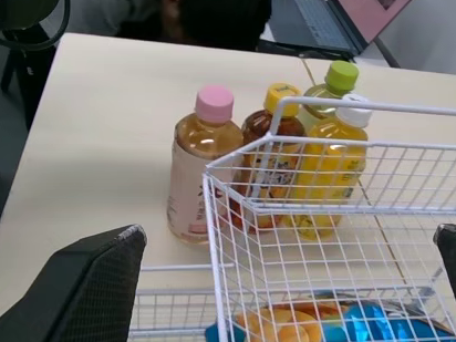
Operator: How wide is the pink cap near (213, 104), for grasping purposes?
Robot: 3.0 centimetres
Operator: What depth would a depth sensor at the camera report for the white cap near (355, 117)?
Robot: 38.5 centimetres
